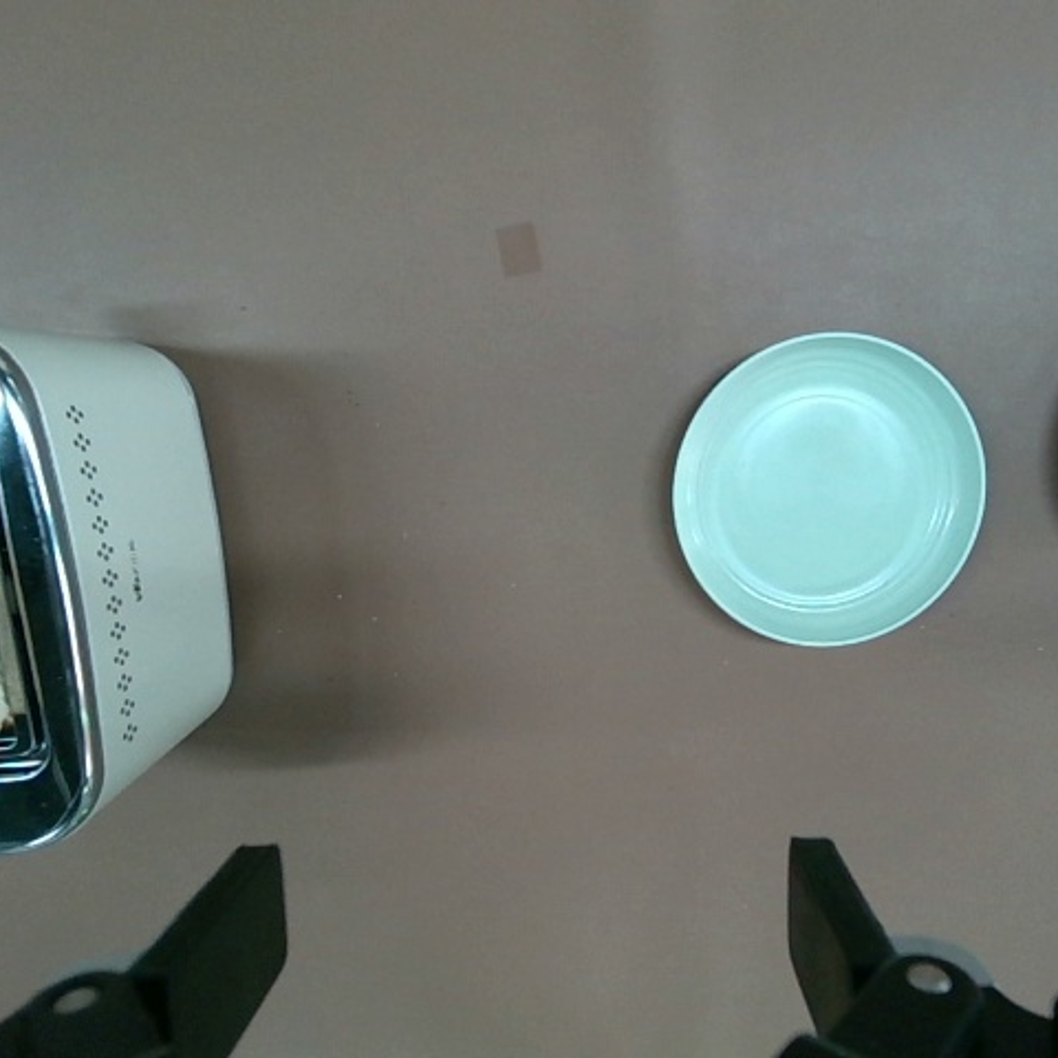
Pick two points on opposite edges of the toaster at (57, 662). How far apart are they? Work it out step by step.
Physical size ≈ 24.0 cm
Endpoints: (57, 338), (57, 838)
Size in pixels = 838 - 338 = 500 px
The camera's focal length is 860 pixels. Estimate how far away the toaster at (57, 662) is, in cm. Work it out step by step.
Depth = focal length × physical size / size in pixels = 860 × 24.0 / 500 = 41.3 cm
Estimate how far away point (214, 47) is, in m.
0.509
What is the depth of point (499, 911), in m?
0.607
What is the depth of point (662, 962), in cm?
61.5
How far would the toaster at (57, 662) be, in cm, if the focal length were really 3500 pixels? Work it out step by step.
Depth = focal length × physical size / size in pixels = 3500 × 24.0 / 500 = 168.0 cm
